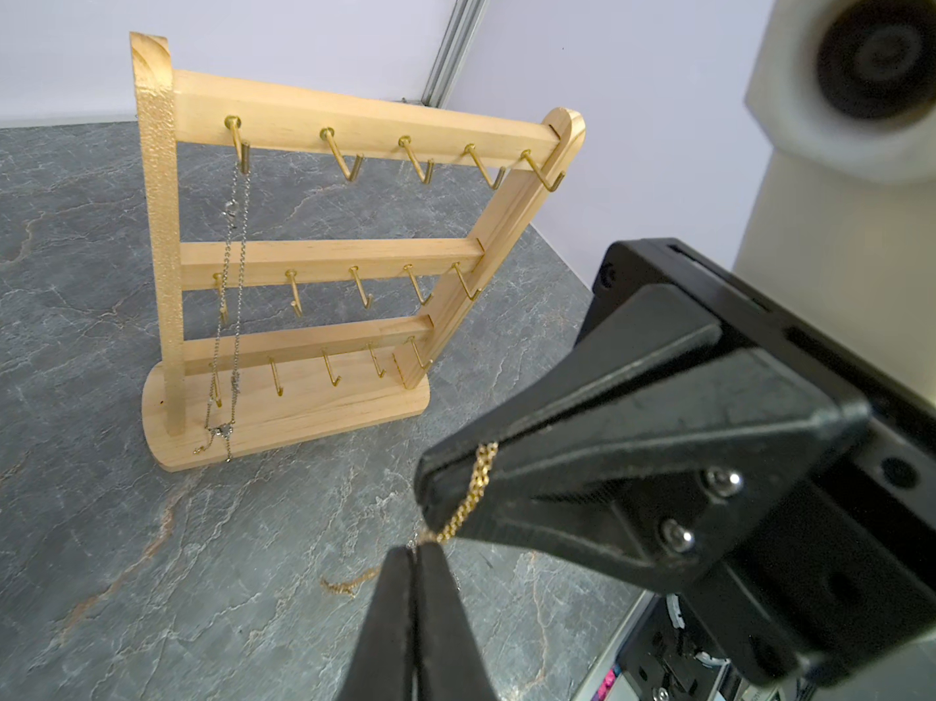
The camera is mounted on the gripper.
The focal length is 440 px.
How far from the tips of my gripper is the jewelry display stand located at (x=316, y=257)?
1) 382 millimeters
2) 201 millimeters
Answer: 2
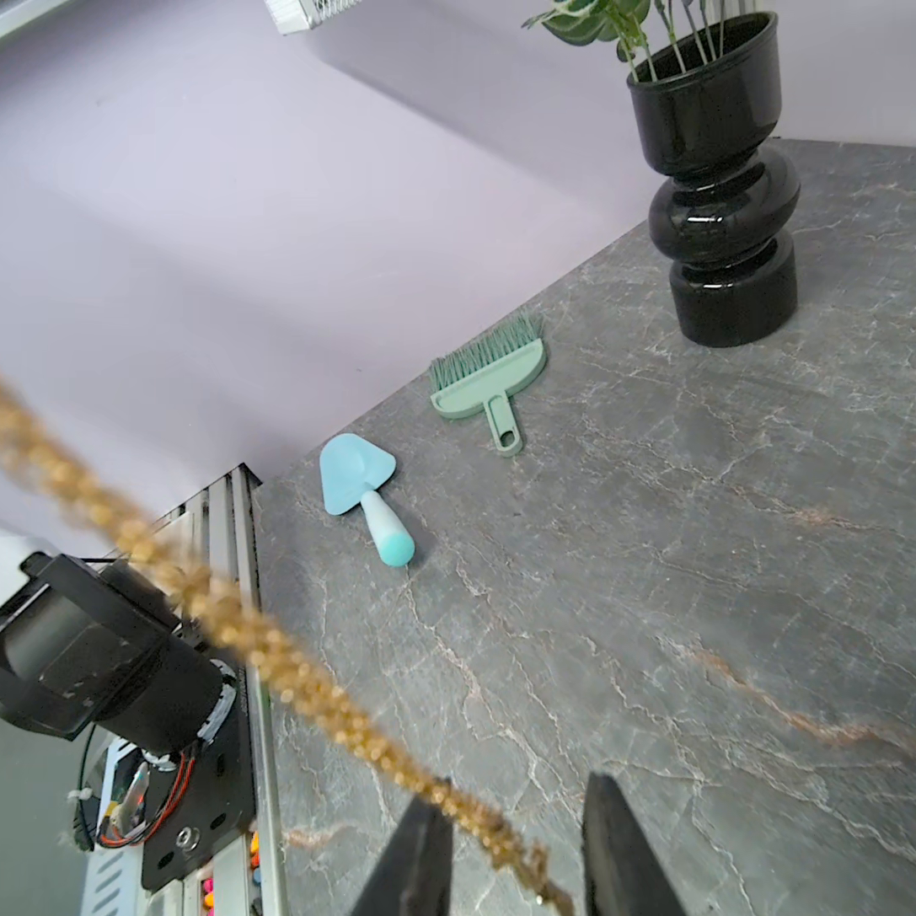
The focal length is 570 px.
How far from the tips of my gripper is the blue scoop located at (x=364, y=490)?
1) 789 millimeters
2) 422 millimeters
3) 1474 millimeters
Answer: 2
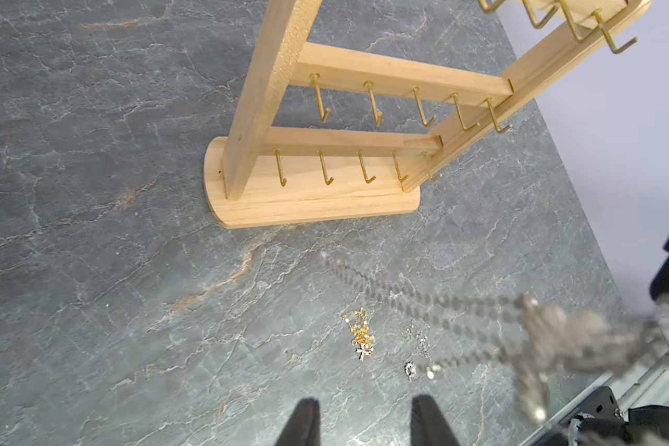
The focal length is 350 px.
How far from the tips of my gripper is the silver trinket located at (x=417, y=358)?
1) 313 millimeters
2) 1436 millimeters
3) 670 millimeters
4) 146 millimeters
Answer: 1
